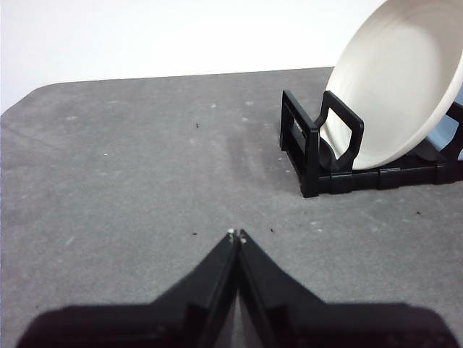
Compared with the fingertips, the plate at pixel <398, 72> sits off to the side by 6.9 in right.
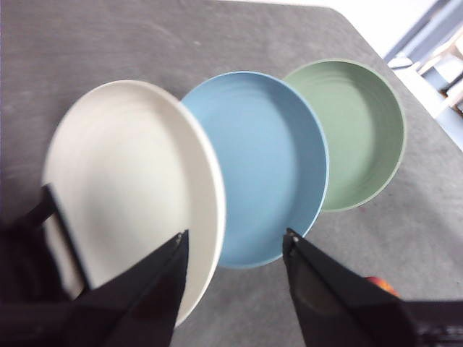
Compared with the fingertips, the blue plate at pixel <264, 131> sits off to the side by 1.1 in right.
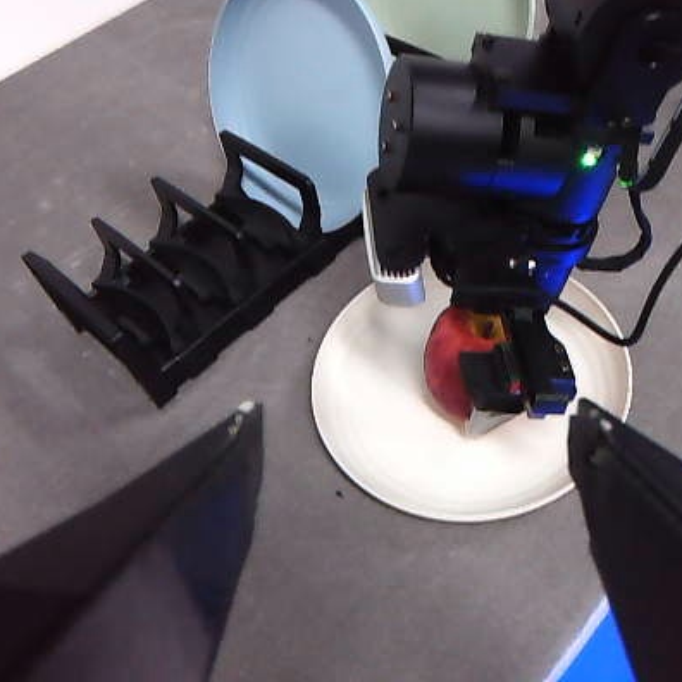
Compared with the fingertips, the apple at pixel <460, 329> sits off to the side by 1.0 in right.
